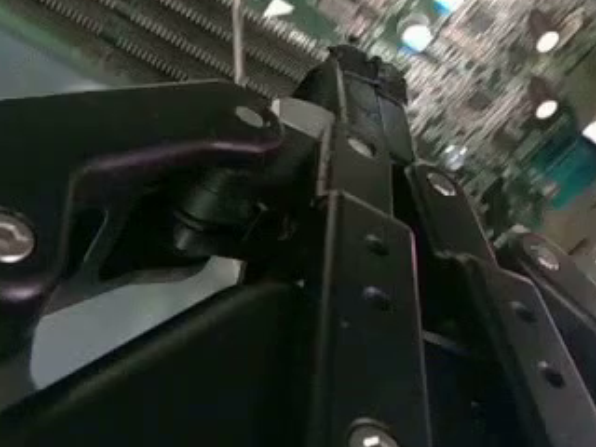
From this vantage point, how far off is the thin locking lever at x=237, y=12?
8.2 in
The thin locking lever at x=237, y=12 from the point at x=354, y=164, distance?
4.4 in
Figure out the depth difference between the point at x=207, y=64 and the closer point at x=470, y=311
4.9 in
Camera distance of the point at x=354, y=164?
4.4 in
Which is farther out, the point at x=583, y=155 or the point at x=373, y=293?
the point at x=583, y=155
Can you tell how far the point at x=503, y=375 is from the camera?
3.3 in
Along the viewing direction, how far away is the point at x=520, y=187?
9.4 in
